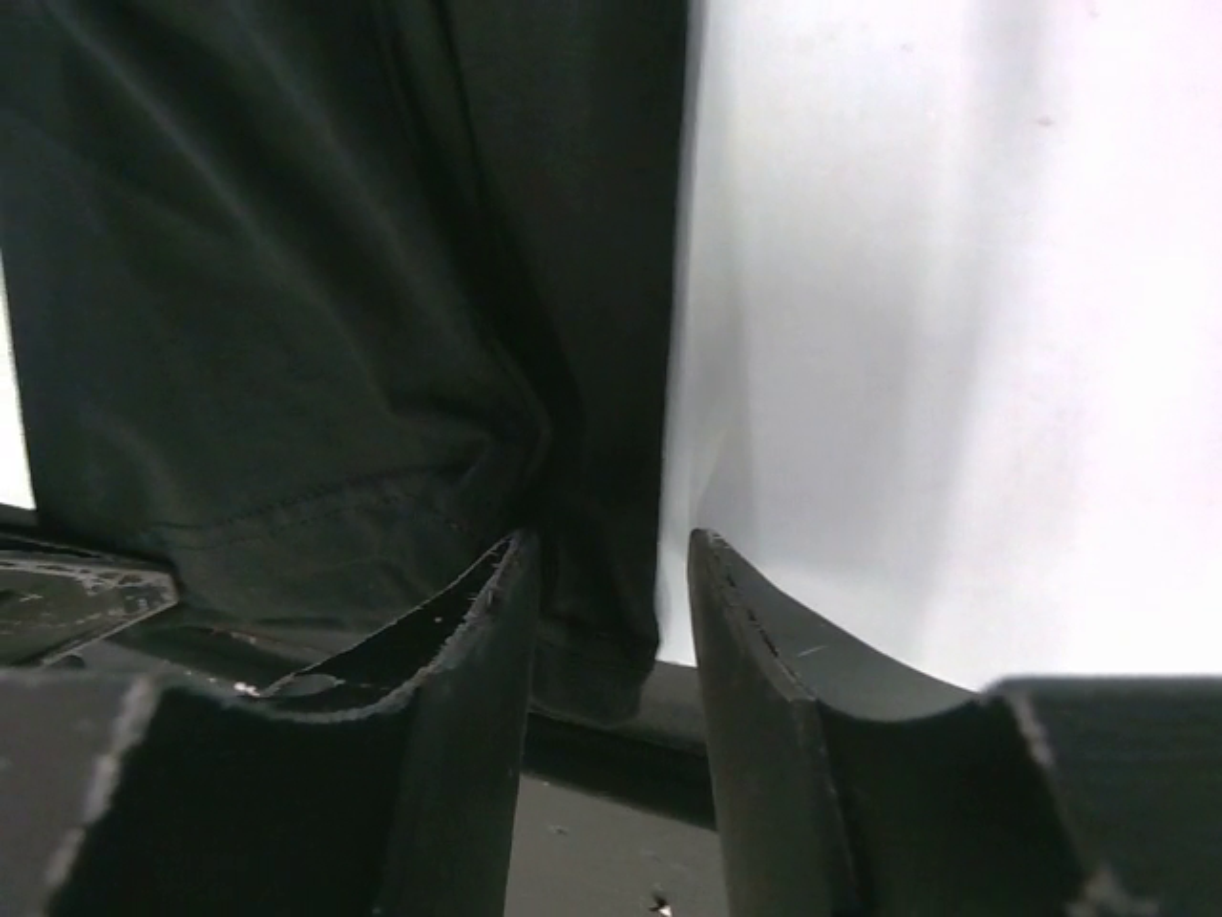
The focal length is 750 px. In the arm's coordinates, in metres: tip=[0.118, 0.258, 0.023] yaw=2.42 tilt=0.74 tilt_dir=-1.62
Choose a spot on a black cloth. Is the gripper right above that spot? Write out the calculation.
Black cloth: pixel (340, 253)
Going straight down, the gripper lands at: (623, 541)
Error right in the image ≈ -0.054 m
Error up in the image ≈ 0.057 m
Image right, in the arm's axes = (cos(yaw), sin(yaw)) = (cos(2.42), sin(2.42)) = (-0.751, 0.661)
Image up, in the arm's axes = (-sin(yaw), cos(yaw)) = (-0.661, -0.751)
Move = error right × image right + error up × image up = -0.054 × (-0.751, 0.661) + 0.057 × (-0.661, -0.751) = (0.003, -0.079) m
Target = tip + move = (0.118, 0.258) + (0.003, -0.079) = (0.121, 0.179) m
Distance to move = √(0.003² + (-0.079)²) = 0.079 m
Lined up (within 0.02 m)? 0.079 ≥ 0.02, so no
